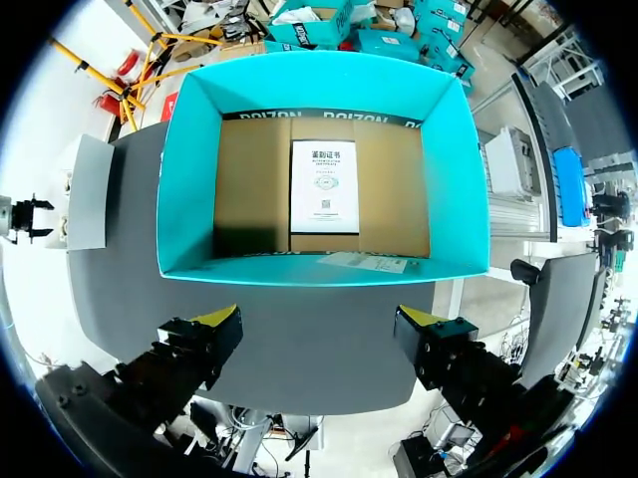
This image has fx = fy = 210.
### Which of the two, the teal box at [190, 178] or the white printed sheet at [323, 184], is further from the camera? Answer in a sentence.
Looking at the teal box at [190, 178] and the white printed sheet at [323, 184], the one further back is the white printed sheet.

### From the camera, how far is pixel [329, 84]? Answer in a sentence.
Pixel [329, 84] is at a depth of 25.7 centimeters.

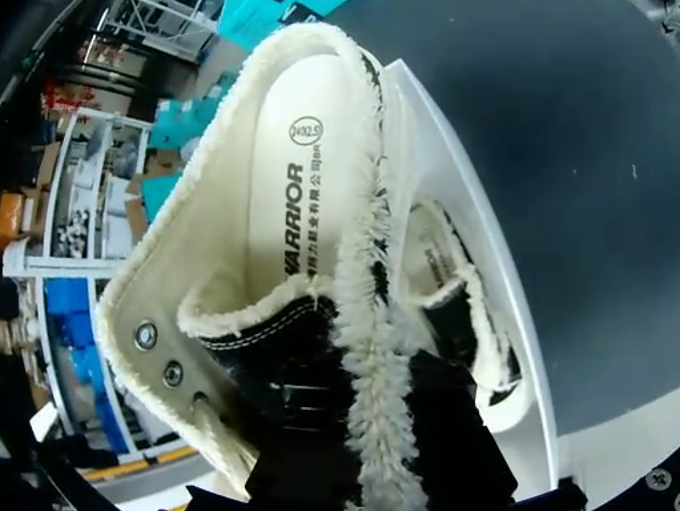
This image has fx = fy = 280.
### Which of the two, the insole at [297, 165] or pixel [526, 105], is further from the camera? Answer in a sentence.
Looking at the insole at [297, 165] and pixel [526, 105], the one further back is pixel [526, 105].

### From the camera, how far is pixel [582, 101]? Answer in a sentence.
Pixel [582, 101] is at a depth of 18.4 centimeters.

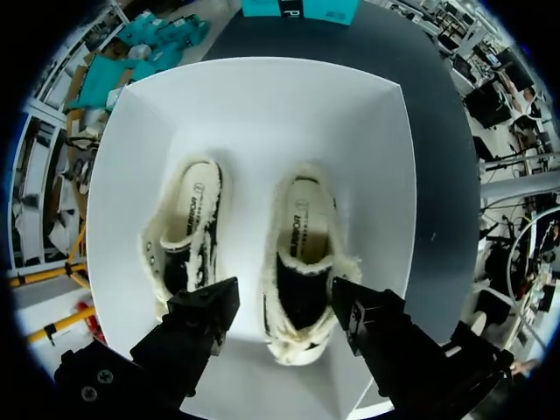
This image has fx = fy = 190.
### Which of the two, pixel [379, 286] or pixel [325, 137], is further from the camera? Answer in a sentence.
Looking at pixel [379, 286] and pixel [325, 137], the one further back is pixel [325, 137].

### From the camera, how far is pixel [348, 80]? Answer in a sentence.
Pixel [348, 80] is at a depth of 12.7 centimeters.

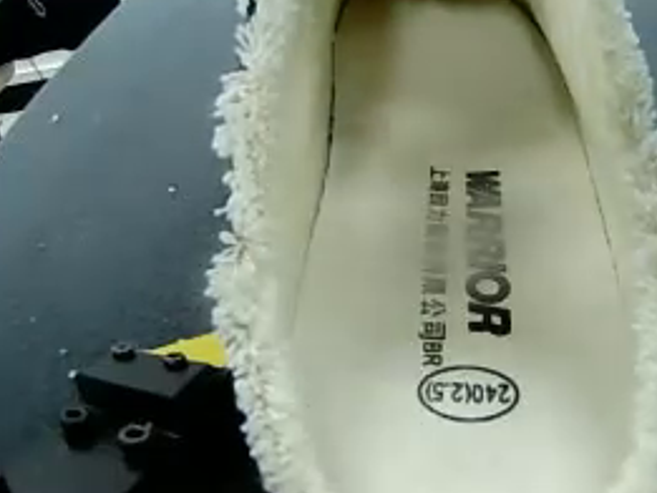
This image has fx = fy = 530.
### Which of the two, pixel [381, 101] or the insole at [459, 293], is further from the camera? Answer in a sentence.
Looking at pixel [381, 101] and the insole at [459, 293], the one further back is pixel [381, 101].

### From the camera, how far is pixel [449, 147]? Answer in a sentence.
Pixel [449, 147] is at a depth of 13.1 centimeters.

